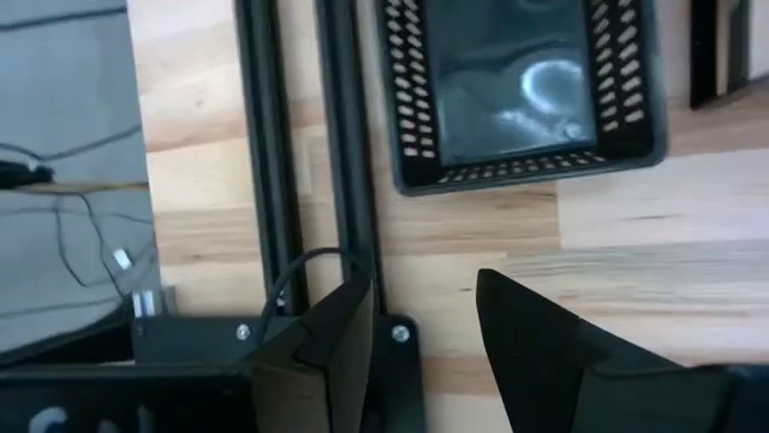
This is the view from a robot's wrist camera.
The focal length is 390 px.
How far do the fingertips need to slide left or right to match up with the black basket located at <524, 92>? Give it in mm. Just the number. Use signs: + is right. 66
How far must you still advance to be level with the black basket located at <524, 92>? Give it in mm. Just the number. 132
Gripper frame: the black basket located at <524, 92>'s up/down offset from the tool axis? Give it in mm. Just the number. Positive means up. 49
